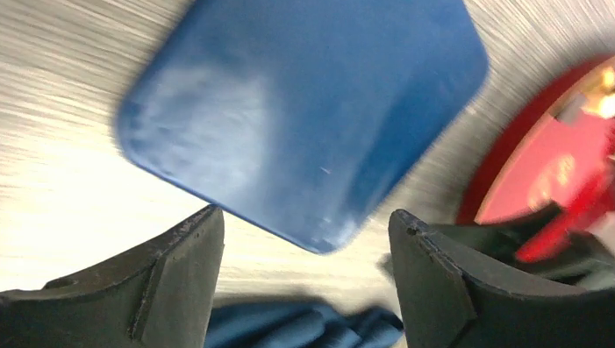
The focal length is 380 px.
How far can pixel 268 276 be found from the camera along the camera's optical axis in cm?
27.9

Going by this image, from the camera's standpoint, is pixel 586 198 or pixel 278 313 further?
pixel 586 198

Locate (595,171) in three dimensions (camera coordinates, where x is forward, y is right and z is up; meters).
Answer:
(0.453, 0.350, 0.003)

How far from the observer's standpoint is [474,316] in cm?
7.2

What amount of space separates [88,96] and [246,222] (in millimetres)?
110

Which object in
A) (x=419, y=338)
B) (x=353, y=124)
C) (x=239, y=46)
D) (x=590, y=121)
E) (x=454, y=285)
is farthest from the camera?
(x=590, y=121)

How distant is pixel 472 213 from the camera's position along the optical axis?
13.19 inches

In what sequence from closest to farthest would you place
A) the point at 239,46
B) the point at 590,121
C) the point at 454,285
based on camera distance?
the point at 454,285, the point at 239,46, the point at 590,121

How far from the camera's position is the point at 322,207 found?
25.4 centimetres

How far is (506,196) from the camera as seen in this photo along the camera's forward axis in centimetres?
37.9

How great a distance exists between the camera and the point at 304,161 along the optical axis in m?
0.229

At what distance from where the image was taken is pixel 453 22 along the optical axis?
0.230m

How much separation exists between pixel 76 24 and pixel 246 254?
0.541 feet

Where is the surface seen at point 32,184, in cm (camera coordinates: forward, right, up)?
(17.2, -12.6, -0.5)

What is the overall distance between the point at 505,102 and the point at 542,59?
0.044 metres

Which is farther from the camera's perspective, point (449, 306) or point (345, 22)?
point (345, 22)

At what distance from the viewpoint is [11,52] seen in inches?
5.73

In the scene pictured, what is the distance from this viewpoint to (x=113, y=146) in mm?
181

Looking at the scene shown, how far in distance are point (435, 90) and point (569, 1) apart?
13.9 cm

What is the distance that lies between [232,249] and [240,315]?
0.169ft

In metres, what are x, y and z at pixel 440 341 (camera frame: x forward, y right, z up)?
(0.090, 0.032, -0.040)

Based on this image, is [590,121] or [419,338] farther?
[590,121]

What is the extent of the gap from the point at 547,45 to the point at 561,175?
18.2 centimetres
